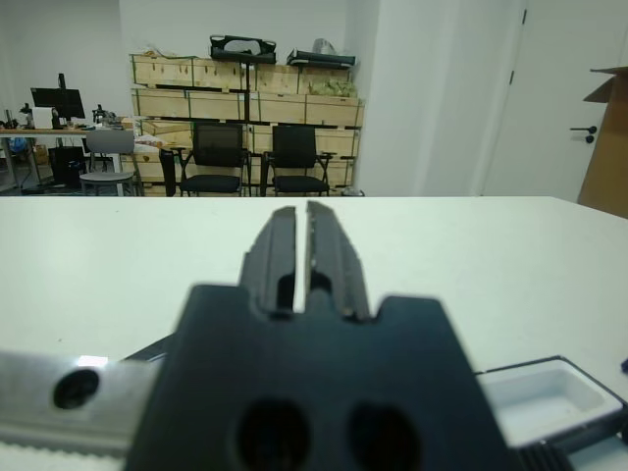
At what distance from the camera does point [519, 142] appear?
~240 centimeters.

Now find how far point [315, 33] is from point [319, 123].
~100 centimeters.

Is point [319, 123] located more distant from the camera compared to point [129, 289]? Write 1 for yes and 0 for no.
1

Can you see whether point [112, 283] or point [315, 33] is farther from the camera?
Point [315, 33].

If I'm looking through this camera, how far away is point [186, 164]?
~245 centimeters.

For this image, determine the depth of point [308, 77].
~263 centimeters.

